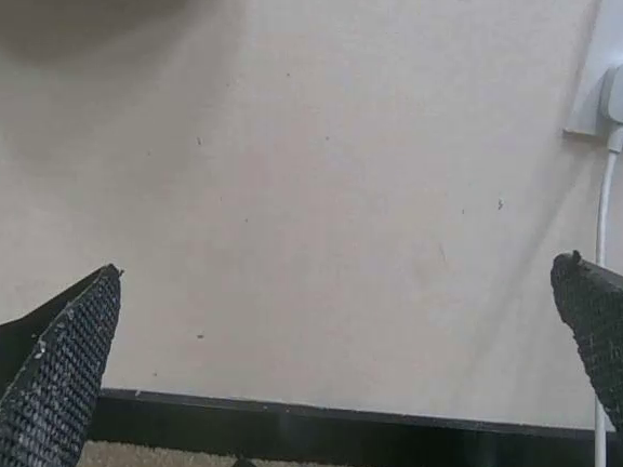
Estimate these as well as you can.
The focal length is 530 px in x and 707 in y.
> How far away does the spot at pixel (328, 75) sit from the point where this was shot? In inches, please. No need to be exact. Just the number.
17
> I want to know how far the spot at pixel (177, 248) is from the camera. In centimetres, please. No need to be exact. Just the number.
49
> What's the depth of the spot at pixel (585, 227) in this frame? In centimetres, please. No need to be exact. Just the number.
48
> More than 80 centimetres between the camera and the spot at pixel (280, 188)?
No
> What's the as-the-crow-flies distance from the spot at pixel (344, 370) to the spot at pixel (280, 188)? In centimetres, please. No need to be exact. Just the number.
16
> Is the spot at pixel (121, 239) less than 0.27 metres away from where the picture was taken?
No
